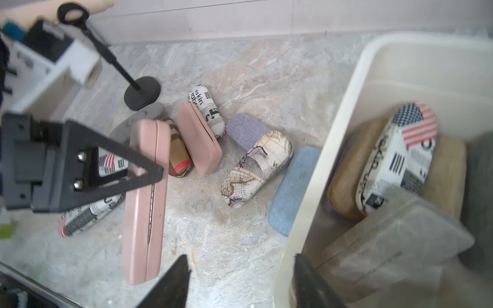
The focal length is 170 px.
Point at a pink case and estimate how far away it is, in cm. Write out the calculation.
Location: (151, 133)
Opposite edges: (126, 201), (165, 204)
Size in the image = √((165 - 126)² + (204 - 201)²) = 39 px
Actual size ≈ 4.7 cm
Distance = focal length · actual size / size in the image = 170 · 4.7 / 39 = 20.5 cm
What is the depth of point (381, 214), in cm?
18.7
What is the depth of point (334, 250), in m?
0.22
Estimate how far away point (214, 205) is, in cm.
35.8
